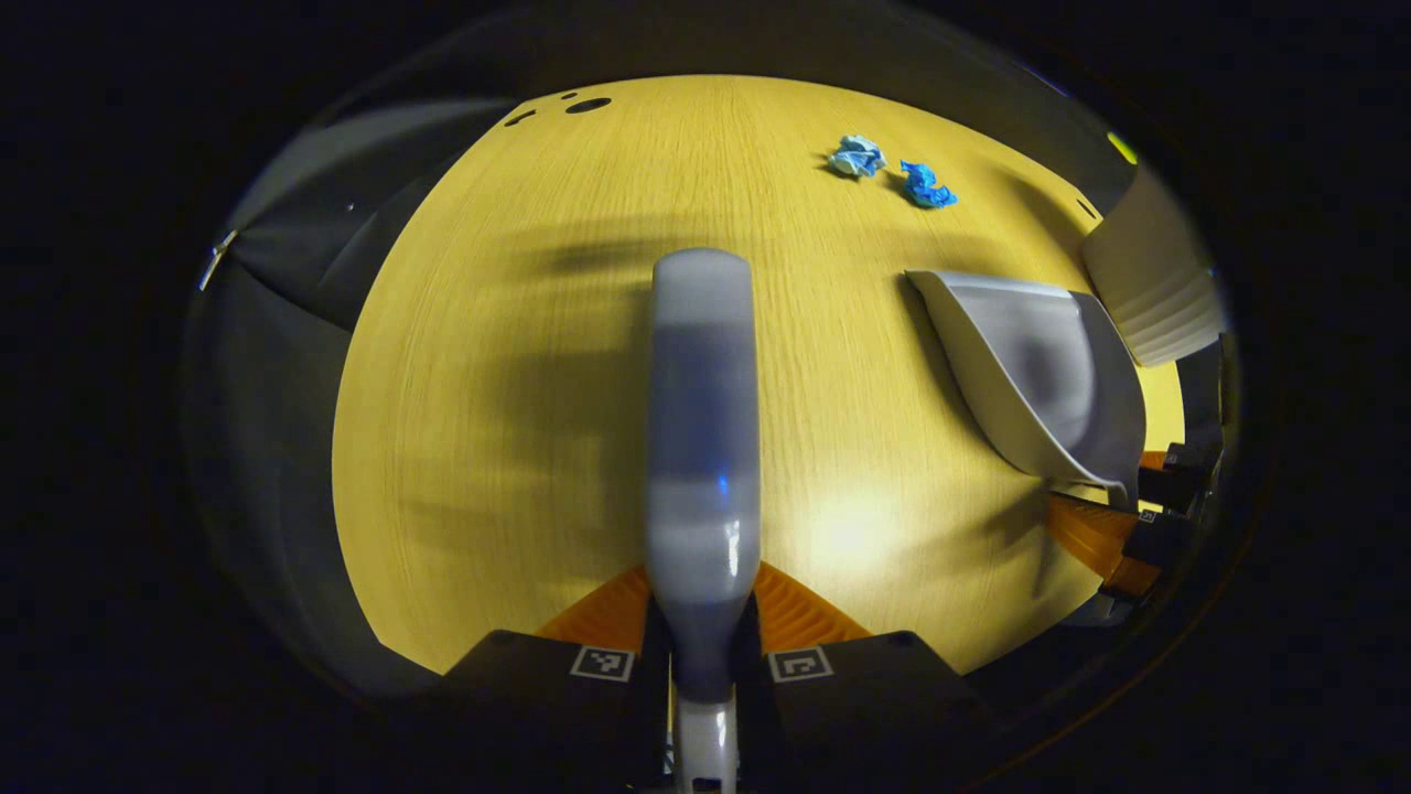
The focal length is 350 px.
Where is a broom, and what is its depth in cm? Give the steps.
Pixel: (703, 430)
Endpoints: (646, 521), (760, 521)
Size in the image = 760 − 646 = 114 px
True size ≈ 3.6 cm
Distance from the camera = focal length × true size ÷ size in the image = 350 × 3.6 ÷ 114 = 11.1 cm
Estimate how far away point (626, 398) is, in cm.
15.6
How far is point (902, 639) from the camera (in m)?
0.061
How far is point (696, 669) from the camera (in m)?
0.085
